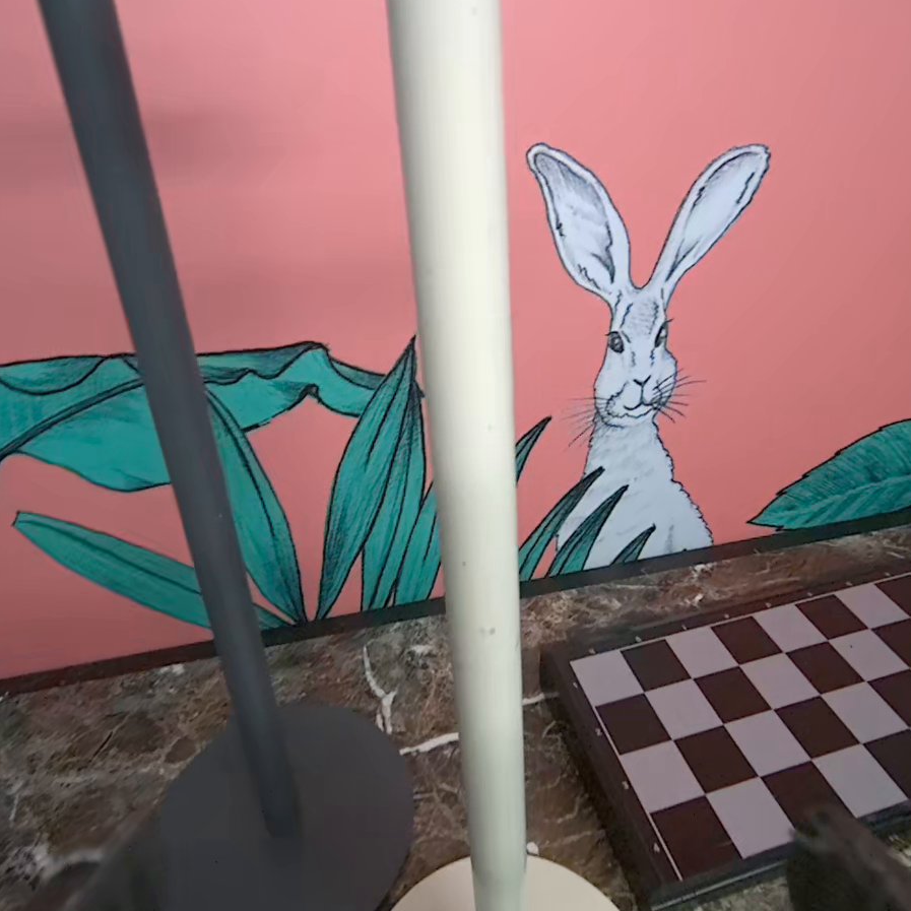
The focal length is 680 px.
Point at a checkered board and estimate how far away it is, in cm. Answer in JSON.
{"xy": [848, 694], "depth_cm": 39.2}
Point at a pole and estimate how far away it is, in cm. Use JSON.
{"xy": [456, 275], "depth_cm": 12.5}
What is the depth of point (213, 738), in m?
0.41
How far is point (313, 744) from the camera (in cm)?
40.4
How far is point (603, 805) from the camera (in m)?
0.35
